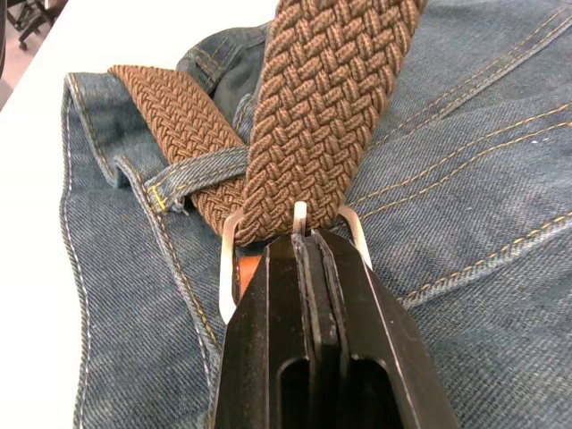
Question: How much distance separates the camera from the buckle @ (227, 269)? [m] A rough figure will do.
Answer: 0.09 m

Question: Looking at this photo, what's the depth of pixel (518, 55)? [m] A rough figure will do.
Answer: 0.15 m

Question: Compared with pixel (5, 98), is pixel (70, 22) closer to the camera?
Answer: no

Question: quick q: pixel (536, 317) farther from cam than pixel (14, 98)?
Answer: no

